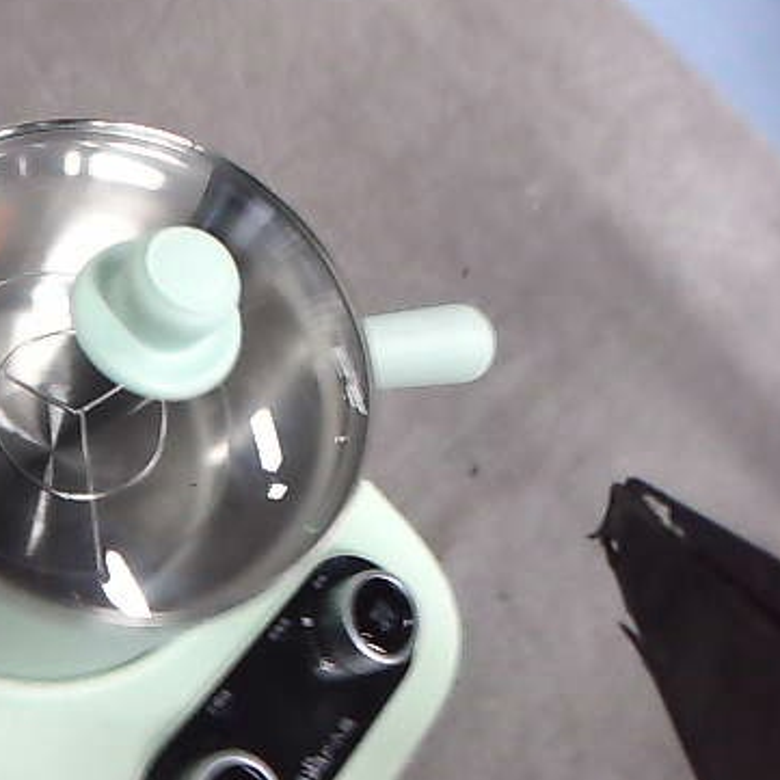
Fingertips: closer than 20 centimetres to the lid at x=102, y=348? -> Yep.
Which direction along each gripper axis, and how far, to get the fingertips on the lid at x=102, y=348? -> 4.4 centimetres to the left, 3.6 centimetres down, 13.0 centimetres forward.
